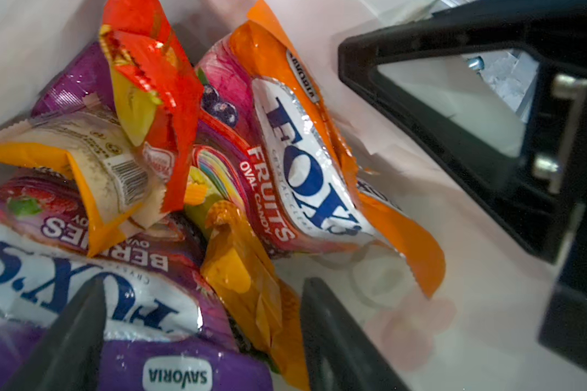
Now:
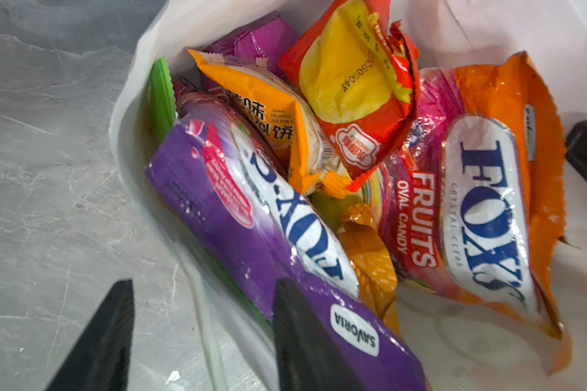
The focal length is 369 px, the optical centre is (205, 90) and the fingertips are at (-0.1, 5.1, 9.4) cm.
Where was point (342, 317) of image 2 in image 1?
[161, 370]
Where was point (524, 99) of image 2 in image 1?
[280, 46]
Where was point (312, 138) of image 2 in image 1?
[99, 181]
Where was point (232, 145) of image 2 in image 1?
out of view
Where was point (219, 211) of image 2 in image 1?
out of view
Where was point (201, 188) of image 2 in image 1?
out of view
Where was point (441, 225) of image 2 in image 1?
[280, 196]
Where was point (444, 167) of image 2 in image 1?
[263, 135]
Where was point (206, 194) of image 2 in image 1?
out of view
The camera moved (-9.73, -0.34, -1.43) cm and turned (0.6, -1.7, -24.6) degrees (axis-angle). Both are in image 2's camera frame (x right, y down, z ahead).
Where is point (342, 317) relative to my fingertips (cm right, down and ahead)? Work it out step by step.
Match in image 1: (161, 370)
Lens distortion: small
With the camera's turn undone = (161, 370) rotated by (-0.6, 1.7, 24.6) degrees = (58, 332)
Shift in x = 58 − 342 = -284 px
Pixels from centre = 58 − 205 = -147 px
Depth = (focal length × move right − pixels from centre × move ahead) / shift = (369 × (-9.73) − (-147) × (-1.43)) / (-284) = (-3590.37 − 210.21) / (-284) = -3800.58 / (-284) = 13.4 cm
Right of the camera ≈ 5.0 cm
Down from the camera ≈ 7.7 cm
From the fingertips = (right, down, depth) − fingertips = (5.0, 7.7, 13.4) − (-0.1, 5.1, 9.4) = (5.1, 2.6, 4.0) cm
Would the fingertips close on that exact spot? no
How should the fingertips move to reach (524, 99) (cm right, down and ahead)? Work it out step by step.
Match in image 1: (280, 46)
Lens distortion: small
With the camera's turn undone = (280, 46) rotated by (-0.6, 1.7, 24.6) degrees = (302, 87)
Shift in x = 302 − 524 = -222 px
Pixels from centre = 302 − 205 = 97 px
Depth = (focal length × move right − pixels from centre × move ahead) / shift = (369 × (-9.73) − 97 × (-1.43)) / (-222) = (-3590.37 − (-138.71)) / (-222) = -3451.66 / (-222) = 15.5 cm
Right of the camera = (x − centre x) × depth / focal length = (524 − 205) × 15.5 / 369 = 13.4 cm
Down from the camera = (y − centre y) × depth / focal length = (99 − 90) × 15.5 / 369 = 0.4 cm
From the fingertips = (right, down, depth) − fingertips = (13.4, 0.4, 15.5) − (-0.1, 5.1, 9.4) = (13.5, -4.7, 6.1) cm
Would the fingertips close on that exact spot? no
